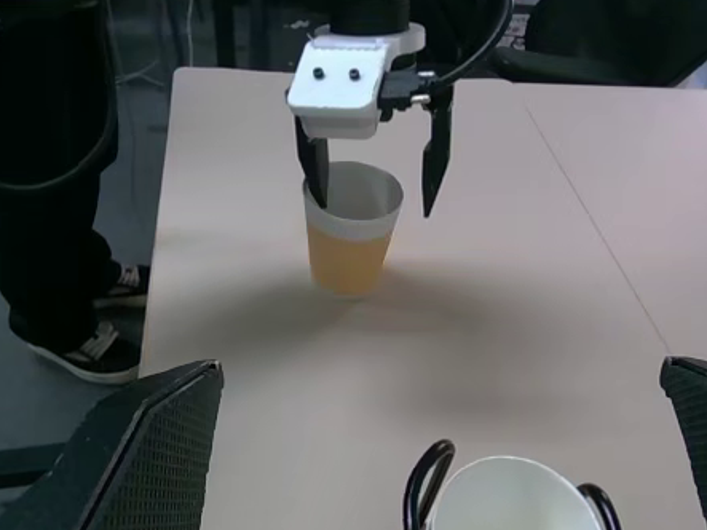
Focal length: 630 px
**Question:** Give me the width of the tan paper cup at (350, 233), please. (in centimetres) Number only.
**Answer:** 5.9

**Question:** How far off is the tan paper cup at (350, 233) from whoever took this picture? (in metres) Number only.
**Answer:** 0.421

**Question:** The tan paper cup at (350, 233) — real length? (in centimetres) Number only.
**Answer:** 9.5

